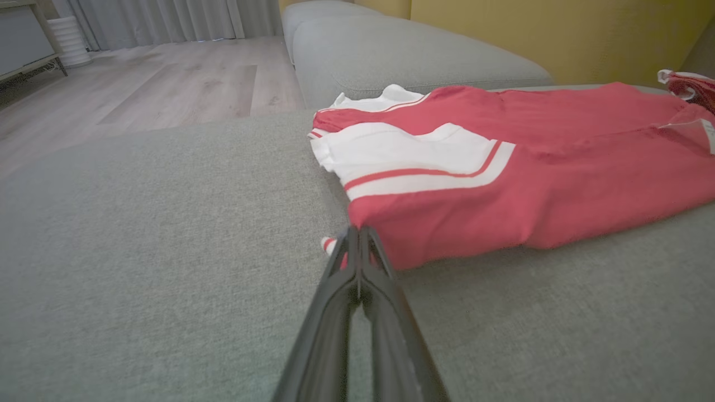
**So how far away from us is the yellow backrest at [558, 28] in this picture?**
64.4 cm

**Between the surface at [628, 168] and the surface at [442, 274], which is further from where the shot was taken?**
The surface at [628, 168]

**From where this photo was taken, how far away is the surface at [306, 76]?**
88.4 cm

